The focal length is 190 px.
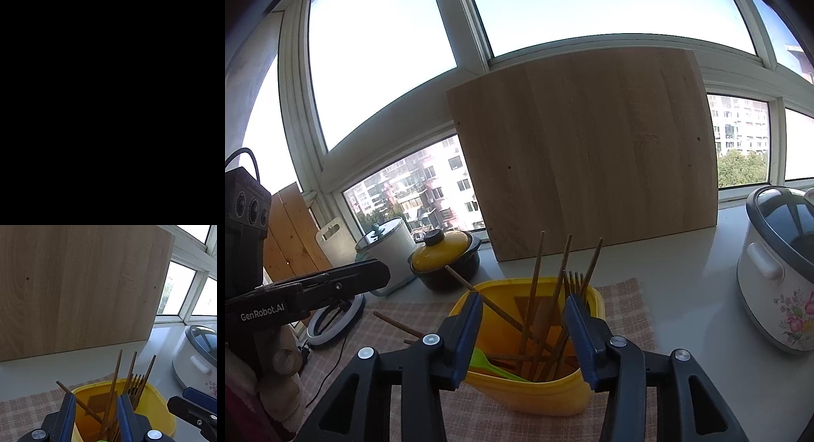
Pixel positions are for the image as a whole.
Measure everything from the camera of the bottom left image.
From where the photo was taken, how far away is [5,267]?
0.333 meters

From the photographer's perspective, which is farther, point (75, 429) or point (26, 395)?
point (26, 395)

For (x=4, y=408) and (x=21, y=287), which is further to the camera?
(x=21, y=287)

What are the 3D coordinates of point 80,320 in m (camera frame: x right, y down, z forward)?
(-0.076, -0.035, 0.506)

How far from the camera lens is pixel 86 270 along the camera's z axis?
0.448 meters

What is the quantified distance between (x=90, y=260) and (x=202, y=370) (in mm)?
388

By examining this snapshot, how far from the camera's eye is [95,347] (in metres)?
0.582

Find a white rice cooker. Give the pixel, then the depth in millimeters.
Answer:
(212, 367), 411 millimeters

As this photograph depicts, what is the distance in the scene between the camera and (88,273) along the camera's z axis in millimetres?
455

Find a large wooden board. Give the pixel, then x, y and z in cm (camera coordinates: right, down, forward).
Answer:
(73, 282), at (-8.3, -12.6, 44.3)

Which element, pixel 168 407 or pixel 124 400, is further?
pixel 168 407

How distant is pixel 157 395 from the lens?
0.266 metres

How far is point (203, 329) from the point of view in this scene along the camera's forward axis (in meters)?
0.568

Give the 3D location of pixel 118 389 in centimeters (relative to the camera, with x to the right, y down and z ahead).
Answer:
(1.6, 8.6, 27.9)

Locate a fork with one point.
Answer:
(136, 383)

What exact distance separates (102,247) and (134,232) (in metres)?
0.119

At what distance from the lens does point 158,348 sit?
0.693 m

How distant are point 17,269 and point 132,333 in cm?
43.5

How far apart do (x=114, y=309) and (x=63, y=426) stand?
49.5 cm

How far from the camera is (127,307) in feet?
1.916

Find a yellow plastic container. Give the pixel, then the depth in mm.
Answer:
(151,403), 275 mm
